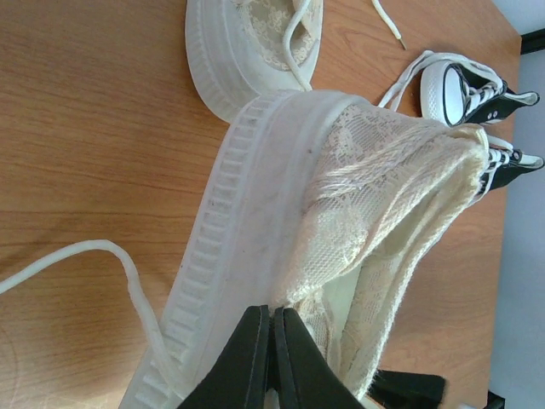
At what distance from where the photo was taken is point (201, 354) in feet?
0.365

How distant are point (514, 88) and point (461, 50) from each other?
230mm

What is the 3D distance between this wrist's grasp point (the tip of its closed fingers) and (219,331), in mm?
23

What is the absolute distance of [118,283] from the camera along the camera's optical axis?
211 mm

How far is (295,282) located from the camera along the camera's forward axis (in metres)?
0.094

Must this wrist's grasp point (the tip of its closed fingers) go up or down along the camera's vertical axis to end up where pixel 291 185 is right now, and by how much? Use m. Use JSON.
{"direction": "up", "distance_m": 0.041}

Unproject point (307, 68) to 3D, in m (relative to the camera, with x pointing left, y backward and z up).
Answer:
(-0.027, -0.236, 0.098)

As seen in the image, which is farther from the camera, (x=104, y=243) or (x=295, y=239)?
(x=104, y=243)

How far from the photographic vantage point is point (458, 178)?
4.31 inches

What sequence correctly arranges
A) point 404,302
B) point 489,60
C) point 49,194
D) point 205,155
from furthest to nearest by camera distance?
point 489,60 → point 404,302 → point 205,155 → point 49,194

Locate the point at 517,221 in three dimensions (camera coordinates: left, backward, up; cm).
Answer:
(-50.0, -66.4, -3.0)

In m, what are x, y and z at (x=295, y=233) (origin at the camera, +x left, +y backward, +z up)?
(-0.008, -0.102, -0.008)

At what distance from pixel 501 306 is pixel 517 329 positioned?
4.8cm

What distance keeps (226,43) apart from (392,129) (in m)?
0.133

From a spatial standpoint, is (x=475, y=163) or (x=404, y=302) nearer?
(x=475, y=163)

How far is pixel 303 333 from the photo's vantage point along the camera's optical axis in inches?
2.94

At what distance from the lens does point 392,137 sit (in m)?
0.108

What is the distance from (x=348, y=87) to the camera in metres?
0.336

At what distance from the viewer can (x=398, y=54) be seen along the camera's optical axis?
15.13 inches

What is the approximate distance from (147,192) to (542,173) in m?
0.742

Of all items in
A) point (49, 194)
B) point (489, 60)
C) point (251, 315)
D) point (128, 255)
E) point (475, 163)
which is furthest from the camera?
point (489, 60)

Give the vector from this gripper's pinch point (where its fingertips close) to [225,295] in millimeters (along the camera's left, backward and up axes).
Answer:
(15, -15, 5)

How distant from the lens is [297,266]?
0.095m

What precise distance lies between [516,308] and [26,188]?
816 millimetres

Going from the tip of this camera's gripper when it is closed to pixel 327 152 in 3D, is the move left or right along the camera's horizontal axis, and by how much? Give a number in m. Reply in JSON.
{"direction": "right", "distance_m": 0.018}

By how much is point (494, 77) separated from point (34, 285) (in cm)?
52.9

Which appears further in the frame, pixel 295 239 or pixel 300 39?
pixel 300 39
